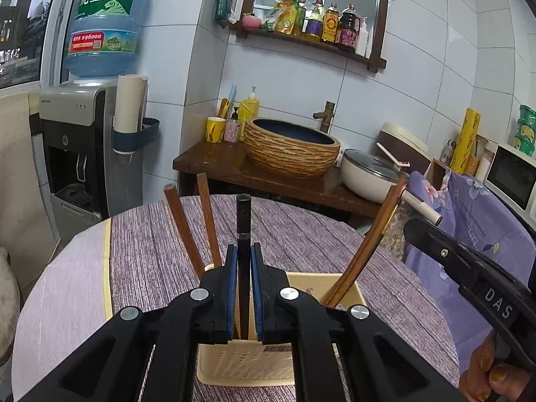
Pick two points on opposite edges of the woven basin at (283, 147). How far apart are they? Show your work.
Actual span ≈ 33.3 cm
Edge pixels: (244, 136), (333, 162)
Apparent span = √((333 − 244)² + (162 − 136)²) = 93 px
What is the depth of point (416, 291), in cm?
36.9
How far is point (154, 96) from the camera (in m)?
0.740
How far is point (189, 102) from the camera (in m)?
0.773
